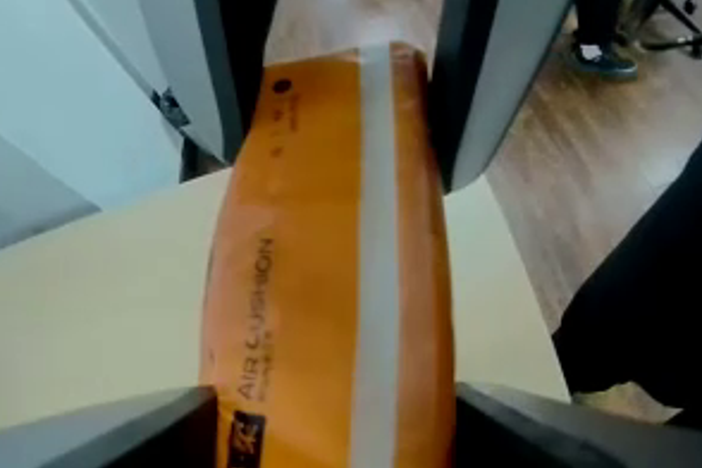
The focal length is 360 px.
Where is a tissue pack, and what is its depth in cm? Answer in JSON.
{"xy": [325, 304], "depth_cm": 8.6}
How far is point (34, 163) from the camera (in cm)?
65.6
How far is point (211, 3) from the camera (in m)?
0.084
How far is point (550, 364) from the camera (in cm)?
17.7
